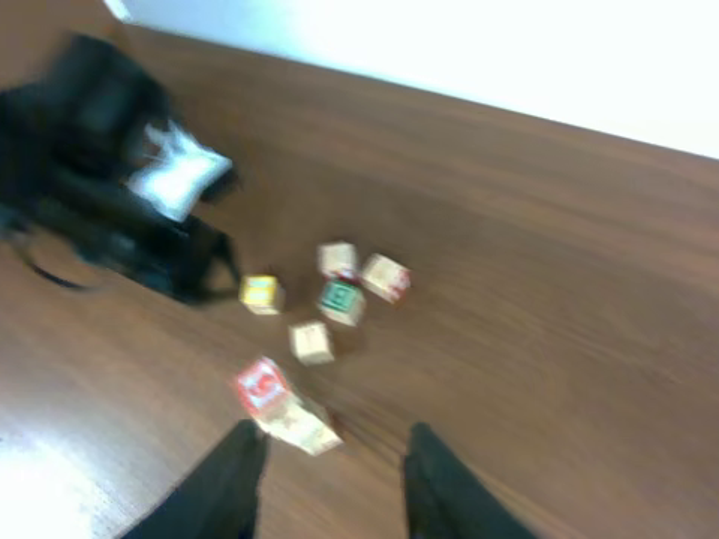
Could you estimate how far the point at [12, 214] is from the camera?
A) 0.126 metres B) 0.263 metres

B

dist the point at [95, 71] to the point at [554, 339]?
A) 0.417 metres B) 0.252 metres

A

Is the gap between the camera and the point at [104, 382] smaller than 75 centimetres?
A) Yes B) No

A

